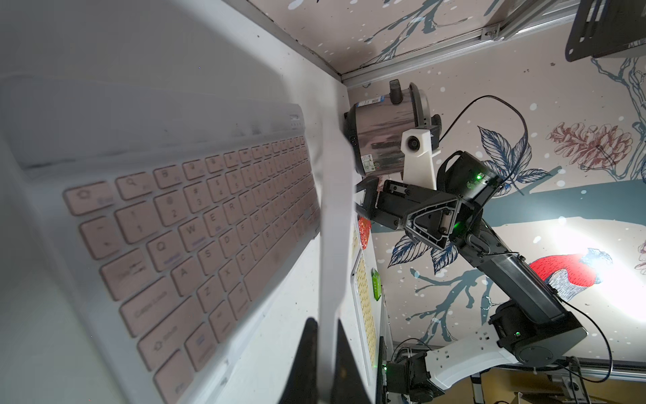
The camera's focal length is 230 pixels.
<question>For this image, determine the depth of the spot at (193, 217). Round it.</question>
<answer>The camera is 13 cm from the spot at (193, 217).</answer>
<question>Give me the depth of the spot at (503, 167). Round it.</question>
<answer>The spot at (503, 167) sits about 66 cm away.</answer>
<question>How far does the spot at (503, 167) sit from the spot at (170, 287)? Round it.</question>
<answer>Looks like 82 cm.</answer>
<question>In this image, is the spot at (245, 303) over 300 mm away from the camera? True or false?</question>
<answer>false</answer>
